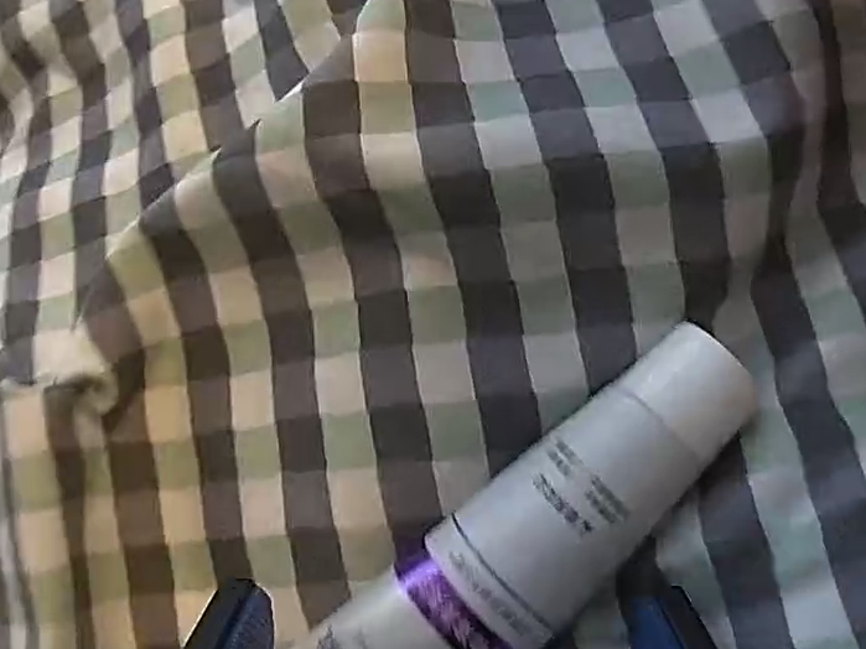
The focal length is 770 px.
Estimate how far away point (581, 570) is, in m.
0.10
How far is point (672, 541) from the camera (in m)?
0.11
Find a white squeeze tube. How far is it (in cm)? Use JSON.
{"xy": [415, 648], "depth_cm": 10.2}
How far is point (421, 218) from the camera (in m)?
0.11
